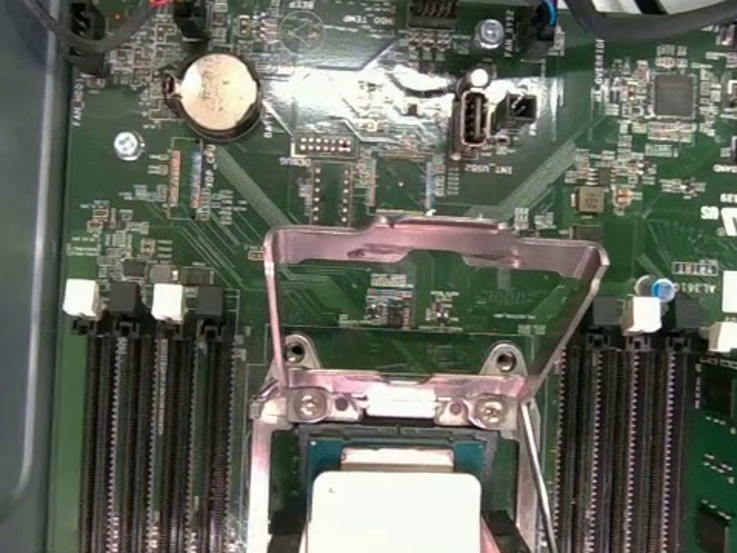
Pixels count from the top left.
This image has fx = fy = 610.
What's the camera's distance to the green memory stick at 733,481? A rough figure will do. Spell it out. -> fourteen centimetres
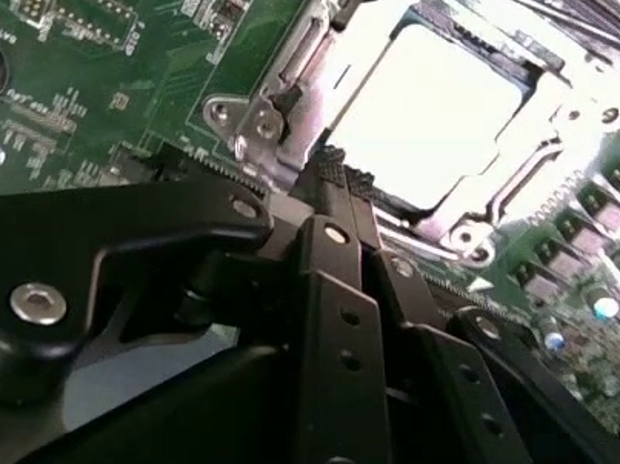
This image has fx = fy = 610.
What's the camera's distance to the point at 486,183? A rough figure will do. Spell it out. -> eighteen centimetres
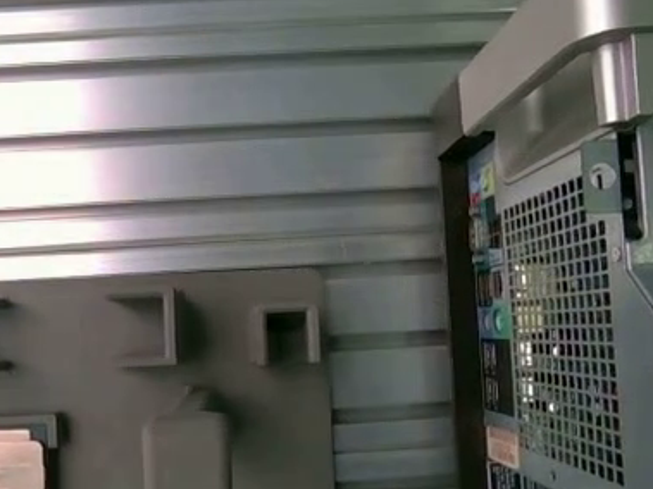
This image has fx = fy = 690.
What's the camera's distance to the grey fixture at 107,408? A rough figure will do. Spell it out. -> thirty-five centimetres
